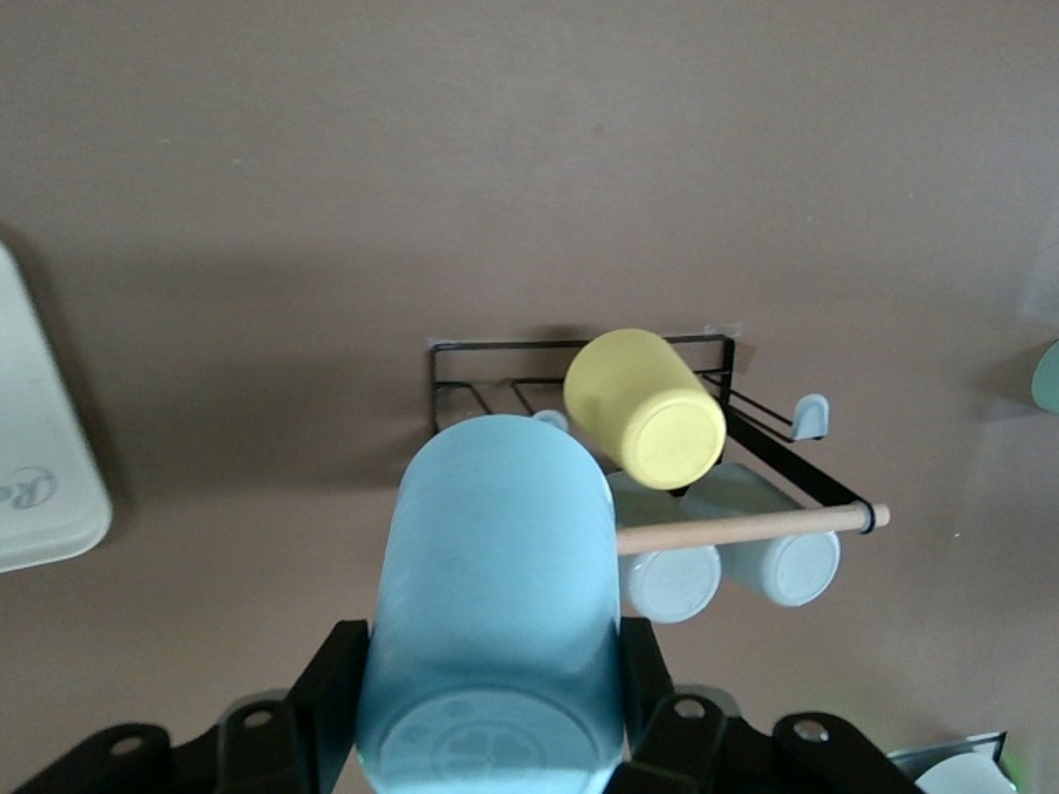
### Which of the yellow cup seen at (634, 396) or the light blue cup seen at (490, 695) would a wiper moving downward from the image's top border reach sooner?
the yellow cup

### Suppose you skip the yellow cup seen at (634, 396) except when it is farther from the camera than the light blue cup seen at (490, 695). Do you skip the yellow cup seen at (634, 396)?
no

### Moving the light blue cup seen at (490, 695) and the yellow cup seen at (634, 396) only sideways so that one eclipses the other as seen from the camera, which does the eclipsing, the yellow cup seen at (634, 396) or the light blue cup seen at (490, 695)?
the light blue cup

